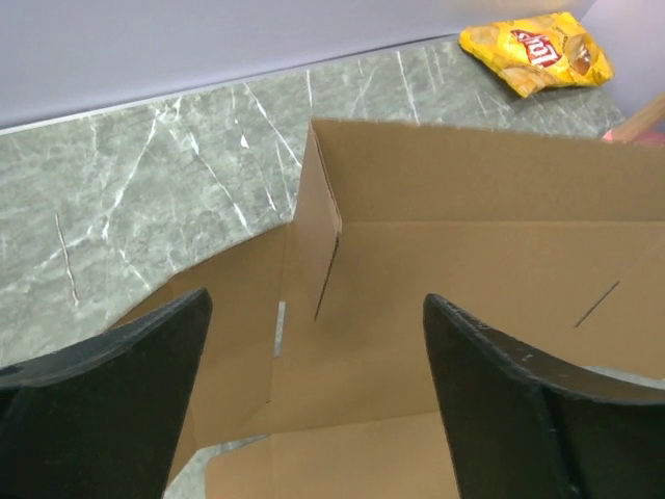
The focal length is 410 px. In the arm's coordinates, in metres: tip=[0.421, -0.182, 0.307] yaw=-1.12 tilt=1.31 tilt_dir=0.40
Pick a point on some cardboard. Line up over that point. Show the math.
Cardboard: pixel (534, 231)
Where the gripper would land: (282, 364)
Gap right in the image ≈ 0.138 m
Gap up in the image ≈ 0.067 m
Image right, in the arm's axes = (cos(yaw), sin(yaw)) = (cos(-1.12), sin(-1.12)) = (0.436, -0.900)
Image up, in the arm's axes = (-sin(yaw), cos(yaw)) = (0.900, 0.436)
Move = gap right × image right + gap up × image up = 0.138 × (0.436, -0.900) + 0.067 × (0.900, 0.436) = (0.120, -0.095) m
Target = tip + move = (0.421, -0.182) + (0.120, -0.095) = (0.541, -0.277) m
Distance to move = √(0.120² + (-0.095)²) = 0.153 m
Already lined up (within 0.02 m)? 0.153 ≥ 0.02, so no
